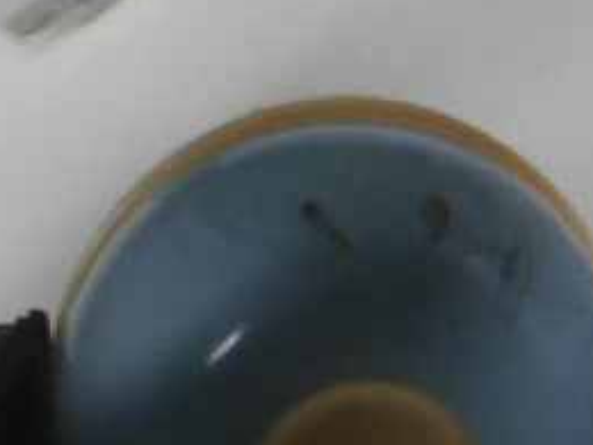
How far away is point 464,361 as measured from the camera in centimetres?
9.5

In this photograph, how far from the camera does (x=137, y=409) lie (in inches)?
3.86

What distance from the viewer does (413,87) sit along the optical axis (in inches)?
9.66

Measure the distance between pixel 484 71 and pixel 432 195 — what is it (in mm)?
155

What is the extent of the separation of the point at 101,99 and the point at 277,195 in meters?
0.151

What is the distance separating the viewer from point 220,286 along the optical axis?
9.6 centimetres

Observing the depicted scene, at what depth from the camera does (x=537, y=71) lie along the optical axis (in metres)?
0.248

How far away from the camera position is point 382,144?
0.101 m

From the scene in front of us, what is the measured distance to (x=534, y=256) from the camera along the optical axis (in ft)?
0.326

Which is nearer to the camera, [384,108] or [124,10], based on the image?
[384,108]

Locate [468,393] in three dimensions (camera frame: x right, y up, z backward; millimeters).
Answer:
(14, -14, -95)

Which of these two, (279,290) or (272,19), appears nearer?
(279,290)

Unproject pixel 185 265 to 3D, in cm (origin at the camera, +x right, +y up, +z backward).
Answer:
(-1.0, -0.4, -9.8)

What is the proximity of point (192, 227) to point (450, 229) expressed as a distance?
0.89 inches

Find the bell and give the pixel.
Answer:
(345,411)

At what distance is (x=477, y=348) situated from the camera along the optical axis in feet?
0.311
